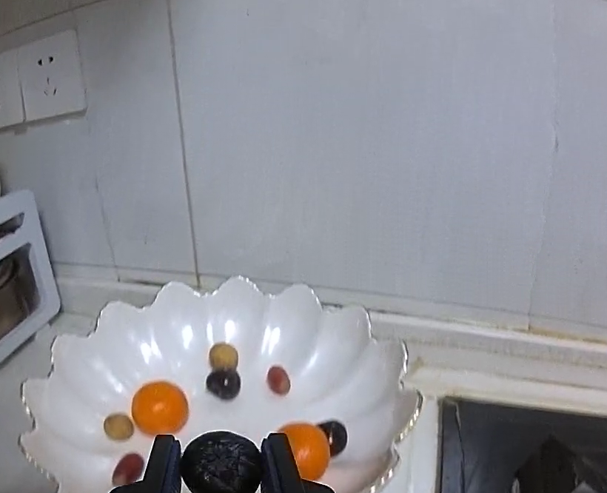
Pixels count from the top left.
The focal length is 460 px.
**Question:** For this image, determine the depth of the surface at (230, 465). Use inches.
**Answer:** Roughly 4.1in.

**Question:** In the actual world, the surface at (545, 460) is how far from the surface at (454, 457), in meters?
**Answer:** Roughly 0.083m.

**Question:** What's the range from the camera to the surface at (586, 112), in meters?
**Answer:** Roughly 0.322m.

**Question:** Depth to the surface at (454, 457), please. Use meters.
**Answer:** Roughly 0.312m.

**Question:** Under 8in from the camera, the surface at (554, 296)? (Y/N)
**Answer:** N.

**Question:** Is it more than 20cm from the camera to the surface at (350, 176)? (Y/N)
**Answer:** Y.

